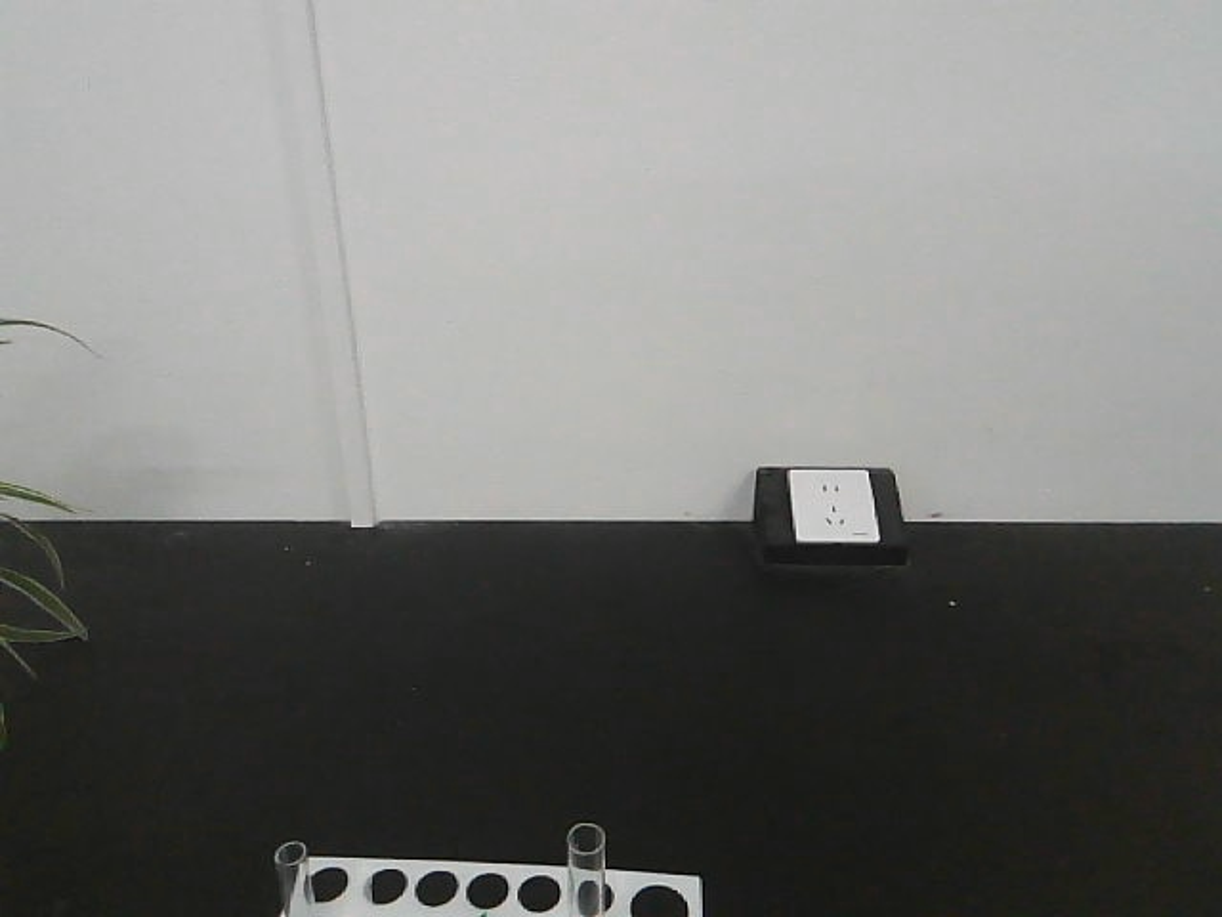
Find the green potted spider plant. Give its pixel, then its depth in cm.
(73, 631), 86.5 cm
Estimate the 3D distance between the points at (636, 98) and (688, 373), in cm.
27.5
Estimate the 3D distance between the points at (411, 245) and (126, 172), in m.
0.276
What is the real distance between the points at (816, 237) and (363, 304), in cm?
45.6
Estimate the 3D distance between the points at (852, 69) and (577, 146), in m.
0.261
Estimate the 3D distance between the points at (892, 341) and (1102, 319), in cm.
21.2
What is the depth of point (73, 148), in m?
0.887
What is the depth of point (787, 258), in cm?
92.5
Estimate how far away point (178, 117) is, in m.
0.880
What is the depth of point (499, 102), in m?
0.872
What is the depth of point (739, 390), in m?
0.984
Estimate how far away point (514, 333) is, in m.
0.964
